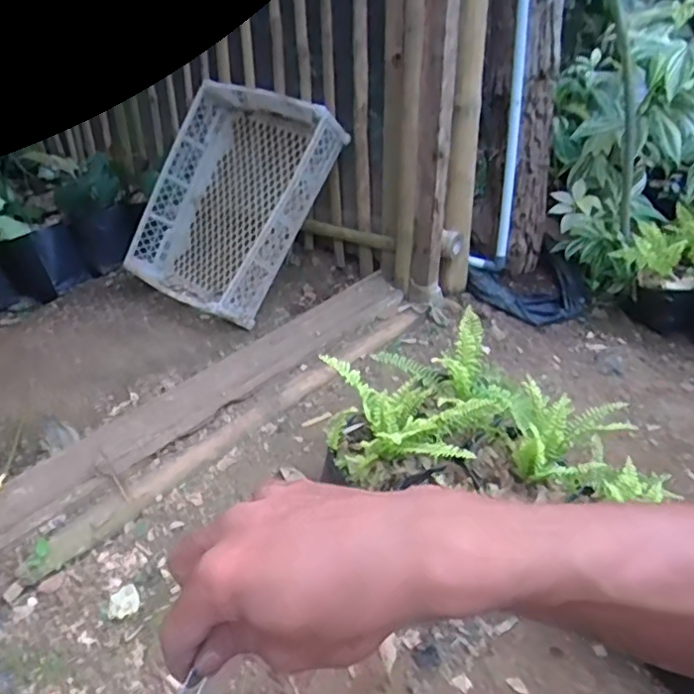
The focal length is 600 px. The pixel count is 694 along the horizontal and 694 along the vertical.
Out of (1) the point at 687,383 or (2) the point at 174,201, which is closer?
(1) the point at 687,383

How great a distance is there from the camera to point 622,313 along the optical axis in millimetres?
1455

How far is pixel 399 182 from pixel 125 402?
0.756m

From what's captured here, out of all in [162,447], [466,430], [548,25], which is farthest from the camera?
[548,25]

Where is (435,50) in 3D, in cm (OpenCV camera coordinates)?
(17.8, -59.6, 119.6)

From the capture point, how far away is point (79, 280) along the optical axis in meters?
1.689

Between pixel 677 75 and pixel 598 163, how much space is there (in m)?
0.276

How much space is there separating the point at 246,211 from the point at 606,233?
910mm

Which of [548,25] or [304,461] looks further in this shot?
[548,25]

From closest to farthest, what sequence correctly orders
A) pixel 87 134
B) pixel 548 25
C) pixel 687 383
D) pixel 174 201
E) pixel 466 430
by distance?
pixel 466 430 → pixel 687 383 → pixel 548 25 → pixel 174 201 → pixel 87 134

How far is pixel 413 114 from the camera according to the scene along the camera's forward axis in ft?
4.142

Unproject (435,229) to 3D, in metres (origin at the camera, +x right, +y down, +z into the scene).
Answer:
(0.198, -0.262, 1.331)

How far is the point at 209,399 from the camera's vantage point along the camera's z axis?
110.0cm

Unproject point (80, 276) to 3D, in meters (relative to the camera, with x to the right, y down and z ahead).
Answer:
(-0.754, -0.201, 1.690)

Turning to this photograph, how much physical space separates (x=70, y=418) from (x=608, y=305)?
4.109ft

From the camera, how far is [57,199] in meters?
1.722

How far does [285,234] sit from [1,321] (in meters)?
0.836

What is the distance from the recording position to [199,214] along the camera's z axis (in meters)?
1.593

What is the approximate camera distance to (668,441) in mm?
1093

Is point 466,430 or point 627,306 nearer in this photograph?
point 466,430

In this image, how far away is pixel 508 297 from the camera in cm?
146.4

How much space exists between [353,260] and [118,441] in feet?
2.667

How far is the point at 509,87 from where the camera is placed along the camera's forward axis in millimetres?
1422
